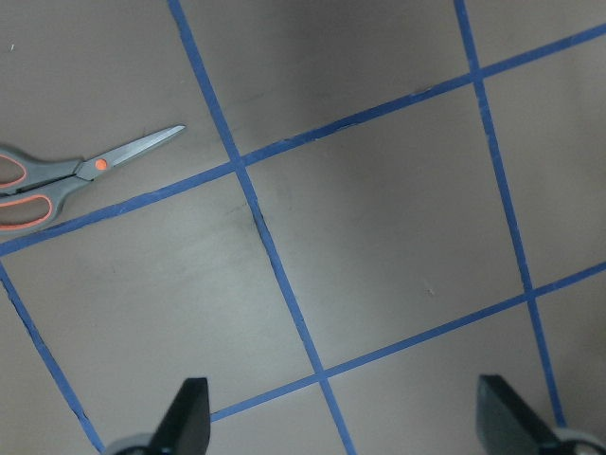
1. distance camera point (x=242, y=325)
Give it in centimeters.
44.5
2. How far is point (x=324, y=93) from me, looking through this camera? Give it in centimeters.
40.6
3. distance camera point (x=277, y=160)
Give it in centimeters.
41.4
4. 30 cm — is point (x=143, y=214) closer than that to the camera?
no
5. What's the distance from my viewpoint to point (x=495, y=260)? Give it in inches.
18.1
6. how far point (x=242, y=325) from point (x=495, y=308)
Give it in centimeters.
27.0
